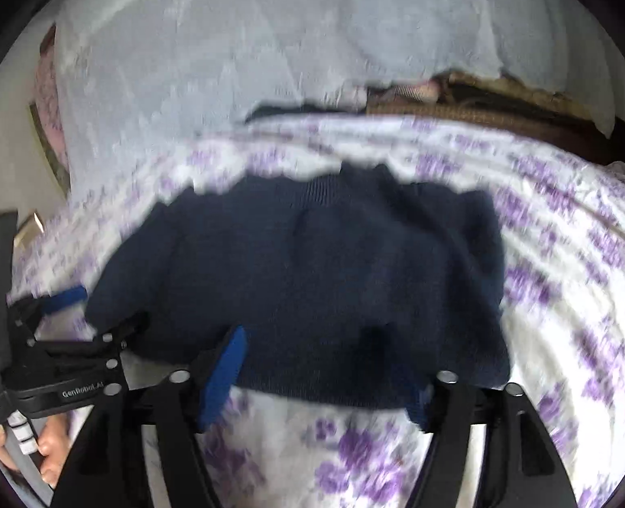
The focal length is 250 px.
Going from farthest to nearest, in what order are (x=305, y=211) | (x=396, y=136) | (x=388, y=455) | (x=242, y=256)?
1. (x=396, y=136)
2. (x=305, y=211)
3. (x=242, y=256)
4. (x=388, y=455)

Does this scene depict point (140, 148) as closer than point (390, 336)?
No

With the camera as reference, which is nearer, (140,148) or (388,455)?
(388,455)

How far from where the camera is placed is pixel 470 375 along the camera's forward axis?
0.09 metres

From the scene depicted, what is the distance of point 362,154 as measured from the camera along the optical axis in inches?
10.82

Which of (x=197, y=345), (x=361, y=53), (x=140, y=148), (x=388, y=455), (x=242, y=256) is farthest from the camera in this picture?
(x=140, y=148)

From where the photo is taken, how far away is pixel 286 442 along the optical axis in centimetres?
9.0

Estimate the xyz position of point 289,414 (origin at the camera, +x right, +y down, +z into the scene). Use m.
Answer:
(-0.011, 0.077, 0.101)

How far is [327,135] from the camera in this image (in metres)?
0.32

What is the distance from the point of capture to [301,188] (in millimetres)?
235

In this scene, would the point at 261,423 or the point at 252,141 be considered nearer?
the point at 261,423

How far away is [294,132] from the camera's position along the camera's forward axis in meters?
0.35

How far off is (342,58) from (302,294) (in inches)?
20.15

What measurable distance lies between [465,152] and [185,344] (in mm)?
313

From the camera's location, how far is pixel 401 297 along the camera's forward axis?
0.13 meters

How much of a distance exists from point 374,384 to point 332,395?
2.0 centimetres

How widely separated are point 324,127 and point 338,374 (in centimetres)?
32.4

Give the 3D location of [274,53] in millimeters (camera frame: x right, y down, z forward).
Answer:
(-89, -461, 429)

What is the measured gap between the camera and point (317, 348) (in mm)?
119

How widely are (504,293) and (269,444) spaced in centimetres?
16.5

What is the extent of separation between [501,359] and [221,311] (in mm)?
150

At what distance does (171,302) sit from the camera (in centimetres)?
14.5

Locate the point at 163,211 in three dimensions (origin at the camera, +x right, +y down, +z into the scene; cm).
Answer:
(-17.0, -5.0, 24.6)
